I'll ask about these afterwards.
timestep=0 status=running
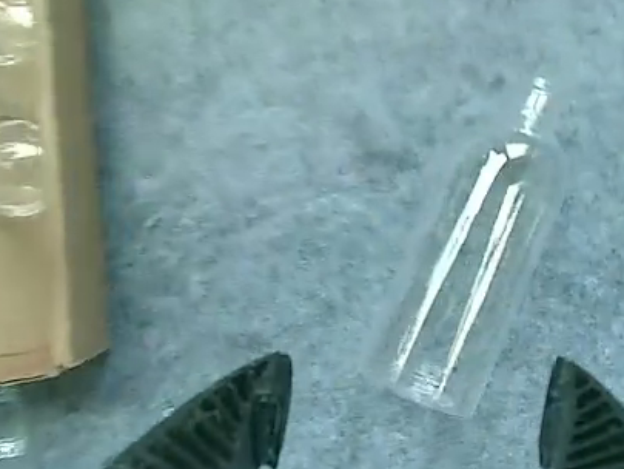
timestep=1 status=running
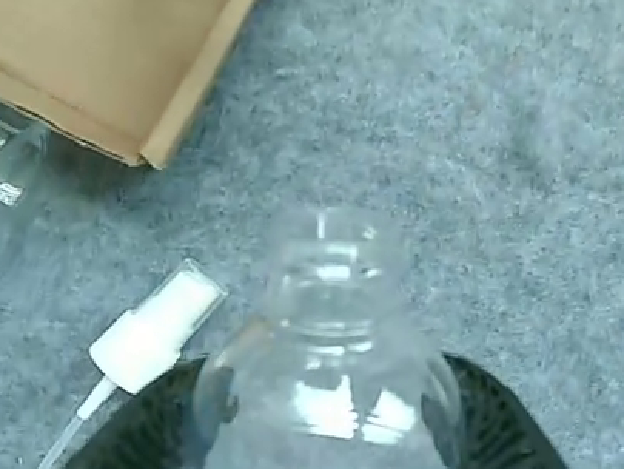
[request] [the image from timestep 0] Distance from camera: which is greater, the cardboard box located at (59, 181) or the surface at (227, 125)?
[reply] surface at (227, 125)
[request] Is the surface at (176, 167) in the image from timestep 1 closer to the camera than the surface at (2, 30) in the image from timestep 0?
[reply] yep
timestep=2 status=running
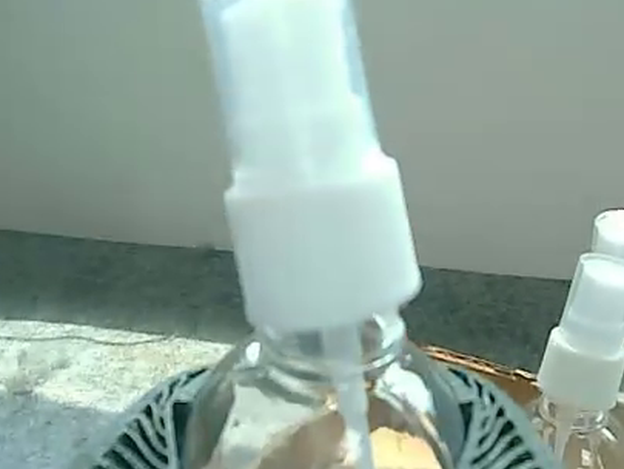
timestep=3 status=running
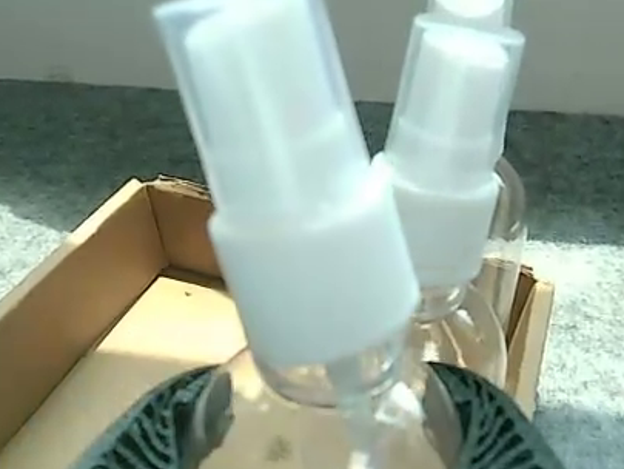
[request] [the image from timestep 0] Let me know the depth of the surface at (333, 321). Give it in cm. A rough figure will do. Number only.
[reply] 25
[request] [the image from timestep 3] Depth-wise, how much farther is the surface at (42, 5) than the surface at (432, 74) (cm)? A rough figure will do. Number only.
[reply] 28
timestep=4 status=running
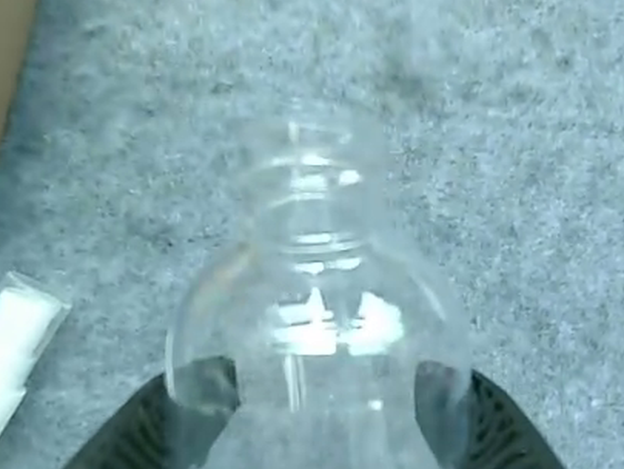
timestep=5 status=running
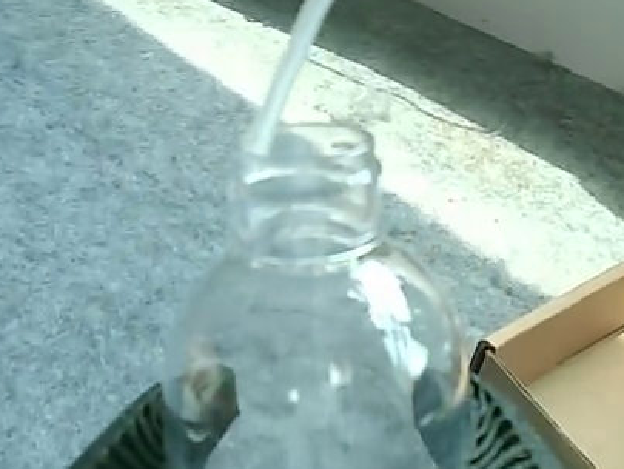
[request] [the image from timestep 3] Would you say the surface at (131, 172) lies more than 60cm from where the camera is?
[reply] nope
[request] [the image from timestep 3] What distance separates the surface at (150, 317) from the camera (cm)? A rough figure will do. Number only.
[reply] 26
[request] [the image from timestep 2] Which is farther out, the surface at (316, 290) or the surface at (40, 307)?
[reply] surface at (40, 307)
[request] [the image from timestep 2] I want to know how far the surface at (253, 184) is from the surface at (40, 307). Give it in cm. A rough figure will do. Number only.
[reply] 43
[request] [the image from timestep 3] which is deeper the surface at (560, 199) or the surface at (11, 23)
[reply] surface at (11, 23)
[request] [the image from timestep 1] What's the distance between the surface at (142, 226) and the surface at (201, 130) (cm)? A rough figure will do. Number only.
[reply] 4
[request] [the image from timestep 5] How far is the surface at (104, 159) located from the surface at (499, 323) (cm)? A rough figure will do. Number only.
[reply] 21
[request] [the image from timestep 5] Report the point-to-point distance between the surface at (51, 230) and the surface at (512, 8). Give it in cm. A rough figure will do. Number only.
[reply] 34
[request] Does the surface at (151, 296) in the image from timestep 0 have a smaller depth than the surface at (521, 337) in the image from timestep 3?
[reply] nope
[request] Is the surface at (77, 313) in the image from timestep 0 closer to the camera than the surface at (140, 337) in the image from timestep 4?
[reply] nope
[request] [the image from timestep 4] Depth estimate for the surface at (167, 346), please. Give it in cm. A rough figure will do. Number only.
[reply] 19
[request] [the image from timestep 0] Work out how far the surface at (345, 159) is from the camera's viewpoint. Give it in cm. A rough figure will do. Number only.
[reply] 25
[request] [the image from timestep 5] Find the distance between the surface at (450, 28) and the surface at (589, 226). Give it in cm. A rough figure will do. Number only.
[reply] 22
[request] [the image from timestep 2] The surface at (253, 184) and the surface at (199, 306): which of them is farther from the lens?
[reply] surface at (199, 306)
